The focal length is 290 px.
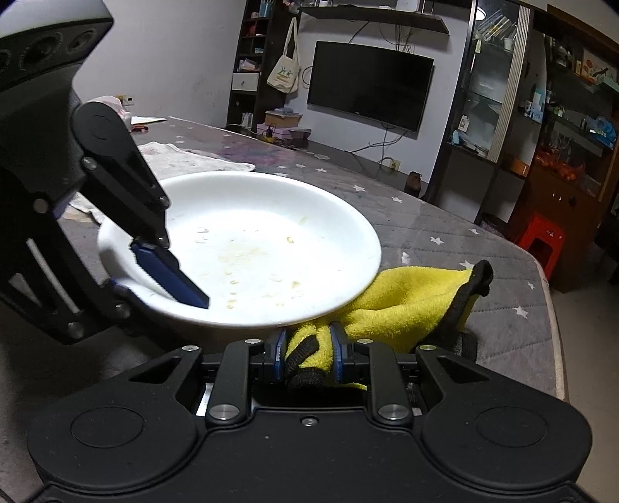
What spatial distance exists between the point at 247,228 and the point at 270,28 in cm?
252.2

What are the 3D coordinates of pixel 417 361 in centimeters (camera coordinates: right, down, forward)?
(3.5, 3.5, 8.6)

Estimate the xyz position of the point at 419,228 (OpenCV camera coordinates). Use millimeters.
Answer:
(151, -39, 374)

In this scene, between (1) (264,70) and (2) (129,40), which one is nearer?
(2) (129,40)

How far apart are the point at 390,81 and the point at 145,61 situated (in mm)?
1897

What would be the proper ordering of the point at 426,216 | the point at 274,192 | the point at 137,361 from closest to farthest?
the point at 137,361, the point at 274,192, the point at 426,216

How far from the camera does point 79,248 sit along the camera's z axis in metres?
0.207

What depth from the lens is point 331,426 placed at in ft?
0.168

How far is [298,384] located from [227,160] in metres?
0.454

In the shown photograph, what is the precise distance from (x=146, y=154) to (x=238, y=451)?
56.3 cm

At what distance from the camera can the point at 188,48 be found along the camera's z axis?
1.780m

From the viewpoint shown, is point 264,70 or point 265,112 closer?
point 264,70

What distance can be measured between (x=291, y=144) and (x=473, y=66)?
1.500m

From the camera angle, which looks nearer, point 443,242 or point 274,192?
point 274,192

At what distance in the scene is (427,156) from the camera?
6.484 ft

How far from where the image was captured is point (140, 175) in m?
0.146

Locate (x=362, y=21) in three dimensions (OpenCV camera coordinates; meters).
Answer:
(0.436, -1.904, 1.747)

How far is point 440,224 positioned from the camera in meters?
0.399

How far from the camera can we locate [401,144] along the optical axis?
205.3cm

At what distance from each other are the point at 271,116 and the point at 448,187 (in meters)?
1.554

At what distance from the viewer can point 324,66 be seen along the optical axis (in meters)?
2.068

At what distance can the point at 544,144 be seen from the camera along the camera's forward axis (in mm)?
1403

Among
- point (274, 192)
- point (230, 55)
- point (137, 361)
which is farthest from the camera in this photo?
point (230, 55)
